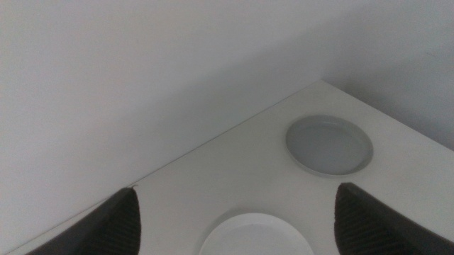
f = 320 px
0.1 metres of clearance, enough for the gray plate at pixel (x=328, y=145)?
no

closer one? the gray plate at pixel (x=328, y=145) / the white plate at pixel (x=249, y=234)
white plate

